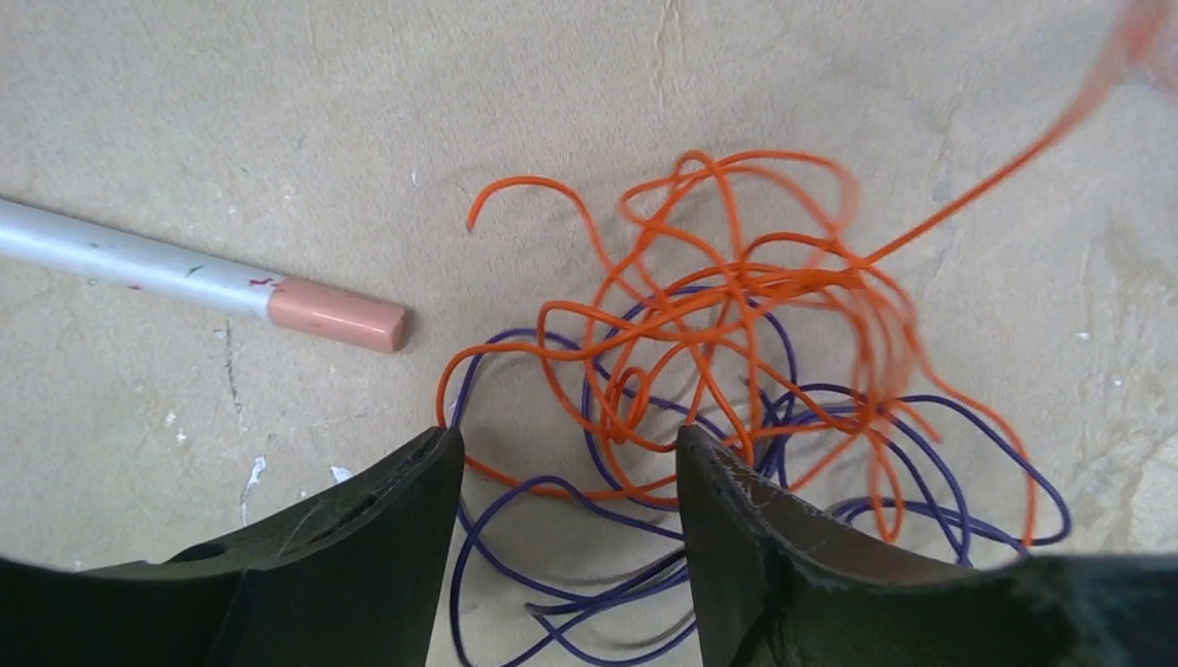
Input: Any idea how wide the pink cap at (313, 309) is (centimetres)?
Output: The width of the pink cap at (313, 309) is 1.2 centimetres.
